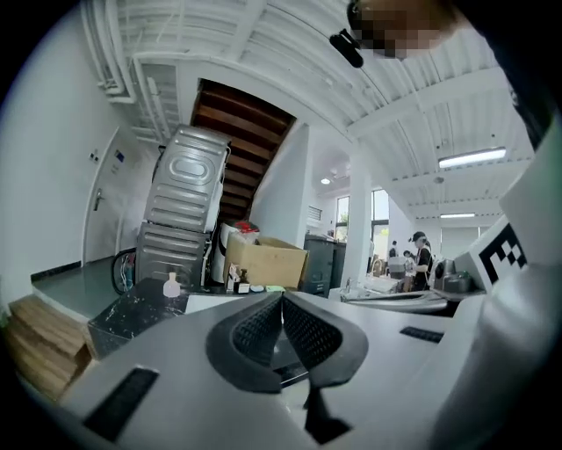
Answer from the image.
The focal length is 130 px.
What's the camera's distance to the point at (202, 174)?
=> around 89.5 cm
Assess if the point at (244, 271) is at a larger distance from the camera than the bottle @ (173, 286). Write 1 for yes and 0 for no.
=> 1
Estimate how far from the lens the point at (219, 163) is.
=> around 95.7 cm
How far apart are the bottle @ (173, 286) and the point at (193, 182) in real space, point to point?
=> around 73.5 cm
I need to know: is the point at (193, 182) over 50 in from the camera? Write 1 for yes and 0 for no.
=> 0
